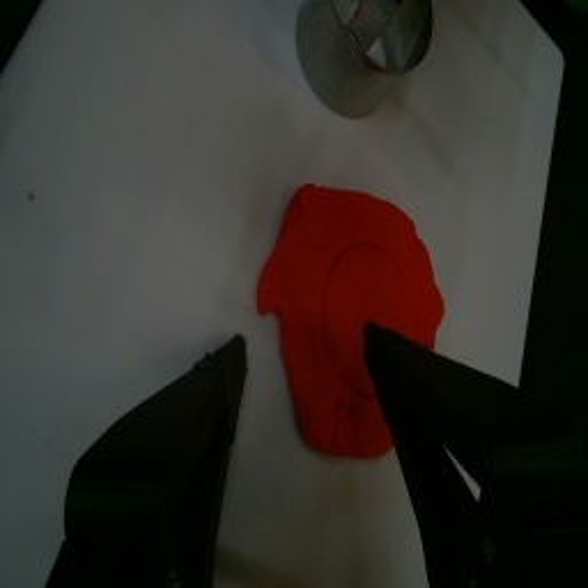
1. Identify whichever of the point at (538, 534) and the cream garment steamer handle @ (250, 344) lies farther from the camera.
Not in view.
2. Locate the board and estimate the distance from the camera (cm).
(138, 210), 14.3 centimetres
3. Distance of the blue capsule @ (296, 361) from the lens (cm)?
No blue capsule in this image.
